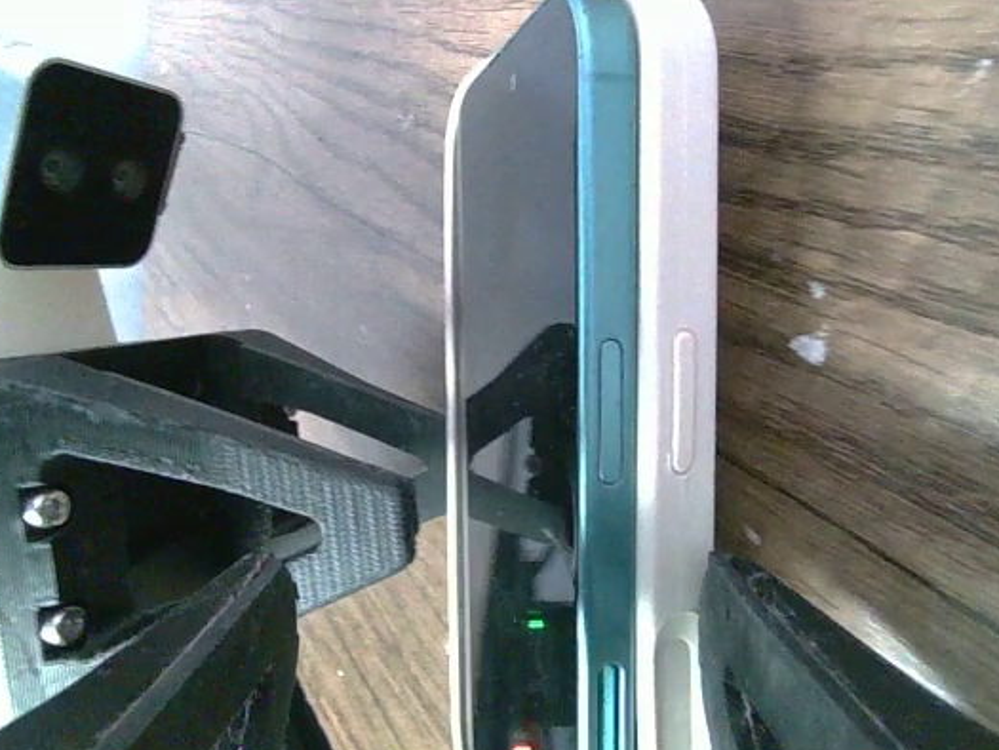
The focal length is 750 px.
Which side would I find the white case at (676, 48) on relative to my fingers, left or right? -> Right.
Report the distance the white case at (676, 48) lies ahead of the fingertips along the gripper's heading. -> ~2.4 cm.
